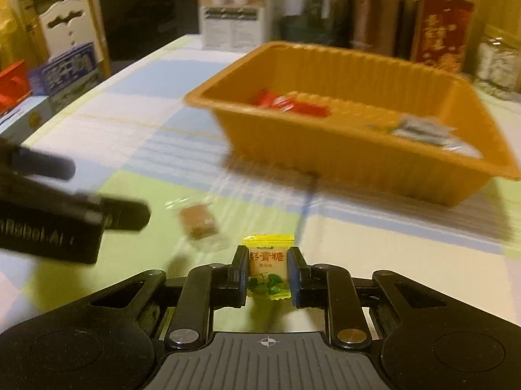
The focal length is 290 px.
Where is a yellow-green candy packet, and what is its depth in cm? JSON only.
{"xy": [267, 281], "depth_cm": 12.6}
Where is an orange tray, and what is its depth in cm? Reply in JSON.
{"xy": [367, 90], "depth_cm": 33.4}
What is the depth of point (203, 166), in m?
0.252
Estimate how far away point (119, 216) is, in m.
0.130
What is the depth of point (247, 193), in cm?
22.7
